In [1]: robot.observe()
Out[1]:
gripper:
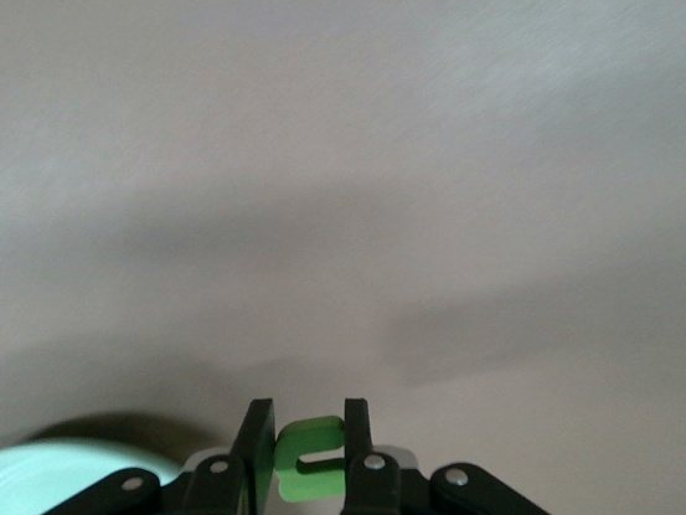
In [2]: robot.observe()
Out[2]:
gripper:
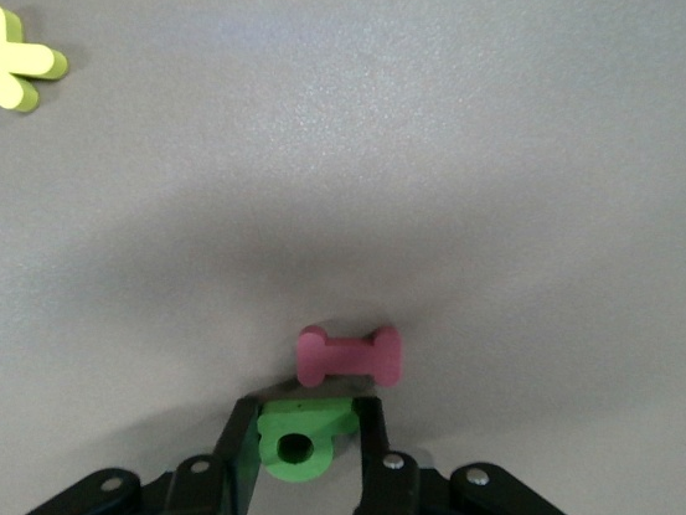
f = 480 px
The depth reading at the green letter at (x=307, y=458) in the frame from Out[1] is 16.0 cm.
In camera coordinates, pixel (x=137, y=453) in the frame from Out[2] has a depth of 16.0 cm.
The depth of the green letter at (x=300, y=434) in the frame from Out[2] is 16.0 cm.
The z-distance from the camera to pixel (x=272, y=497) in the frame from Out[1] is 24.9 cm.
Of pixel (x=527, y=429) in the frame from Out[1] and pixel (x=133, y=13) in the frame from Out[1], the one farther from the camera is pixel (x=527, y=429) in the frame from Out[1].
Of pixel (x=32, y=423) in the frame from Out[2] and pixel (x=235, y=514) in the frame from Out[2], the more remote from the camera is pixel (x=32, y=423) in the frame from Out[2].
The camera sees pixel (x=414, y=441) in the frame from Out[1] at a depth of 24.0 cm.
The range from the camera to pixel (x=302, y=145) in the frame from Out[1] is 21.0 cm.
